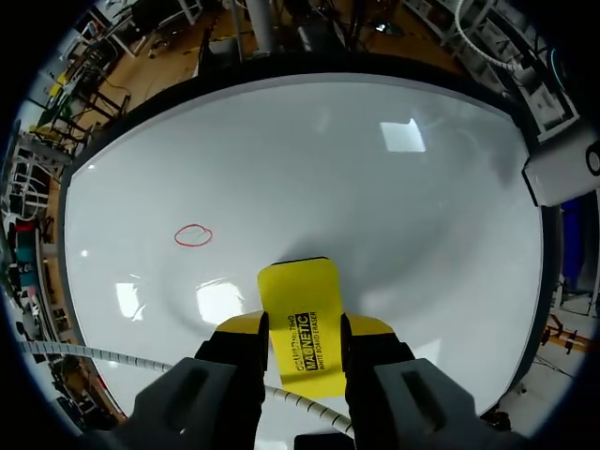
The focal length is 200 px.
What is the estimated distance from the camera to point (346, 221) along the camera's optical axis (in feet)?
0.50

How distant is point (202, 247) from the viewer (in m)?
0.15

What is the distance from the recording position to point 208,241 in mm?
153

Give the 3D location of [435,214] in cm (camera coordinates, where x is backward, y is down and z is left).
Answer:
(-15.0, -1.4, -11.7)

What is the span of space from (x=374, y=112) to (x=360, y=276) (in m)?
0.15

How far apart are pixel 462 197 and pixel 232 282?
0.753 feet

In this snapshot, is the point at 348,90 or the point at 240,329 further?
the point at 348,90

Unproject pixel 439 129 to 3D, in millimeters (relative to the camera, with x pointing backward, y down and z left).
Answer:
(-153, -105, -142)

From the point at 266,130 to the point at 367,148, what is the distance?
0.294ft

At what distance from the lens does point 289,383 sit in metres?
0.10

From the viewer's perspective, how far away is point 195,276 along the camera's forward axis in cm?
15.2

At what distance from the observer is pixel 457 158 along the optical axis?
15.1cm

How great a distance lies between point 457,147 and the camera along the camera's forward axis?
152mm

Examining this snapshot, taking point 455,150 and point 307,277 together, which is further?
point 455,150

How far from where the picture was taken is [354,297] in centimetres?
14.8

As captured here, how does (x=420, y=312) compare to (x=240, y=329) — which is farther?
(x=420, y=312)

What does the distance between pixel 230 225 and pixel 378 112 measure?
0.17m

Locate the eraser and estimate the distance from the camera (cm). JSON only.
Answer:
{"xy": [302, 315], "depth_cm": 10.0}
